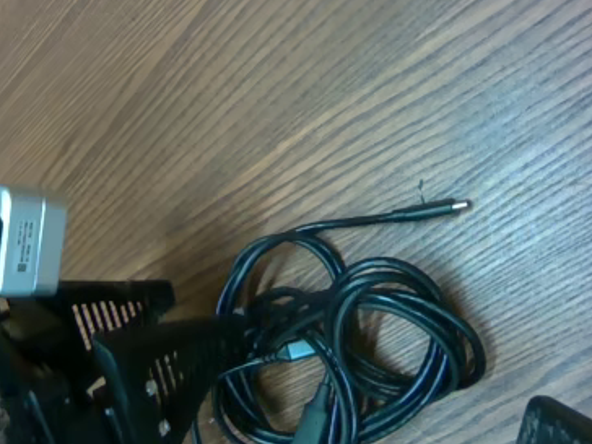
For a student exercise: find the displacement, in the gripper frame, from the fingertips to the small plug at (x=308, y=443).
0.020 meters to the right; 0.130 meters down; 0.117 meters forward.
